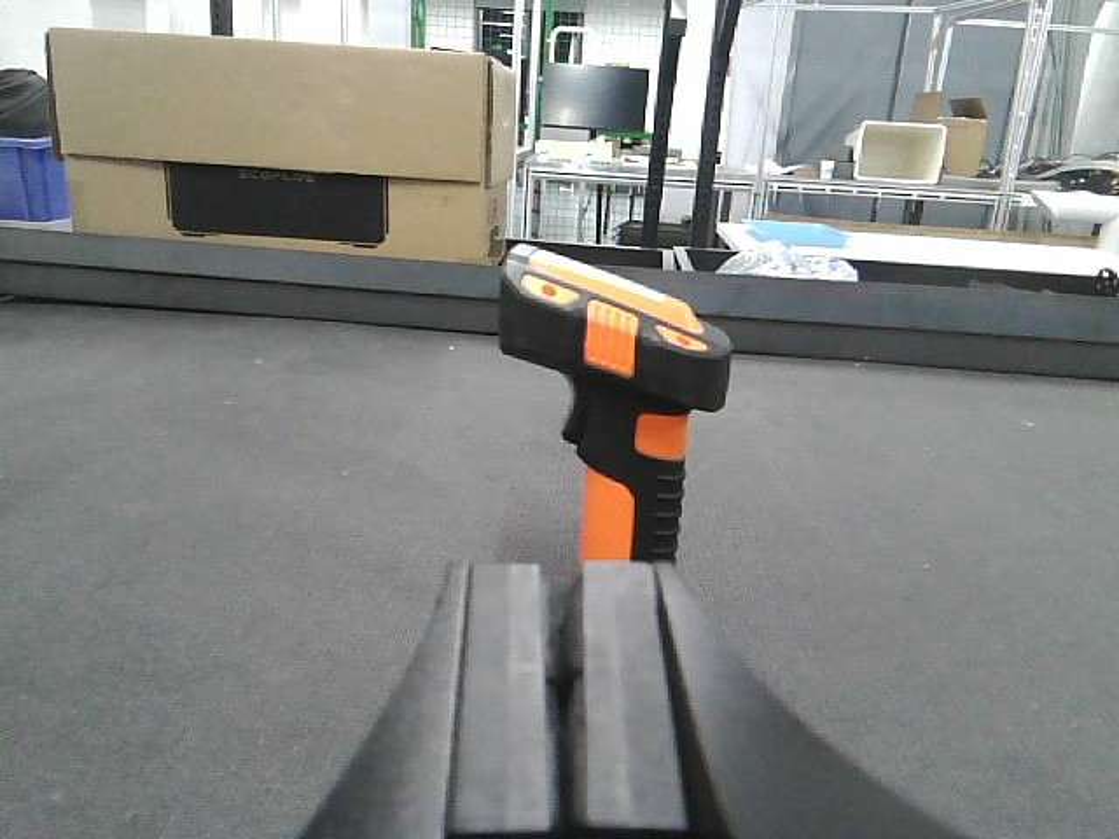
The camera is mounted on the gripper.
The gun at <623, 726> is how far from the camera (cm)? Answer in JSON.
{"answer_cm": 8.7}
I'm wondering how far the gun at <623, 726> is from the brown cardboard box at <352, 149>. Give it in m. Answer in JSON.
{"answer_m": 0.919}
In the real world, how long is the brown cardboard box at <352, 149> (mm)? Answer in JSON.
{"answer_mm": 489}
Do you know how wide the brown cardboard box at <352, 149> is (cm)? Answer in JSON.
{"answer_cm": 21.2}
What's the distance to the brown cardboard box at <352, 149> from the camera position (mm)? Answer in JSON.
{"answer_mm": 926}
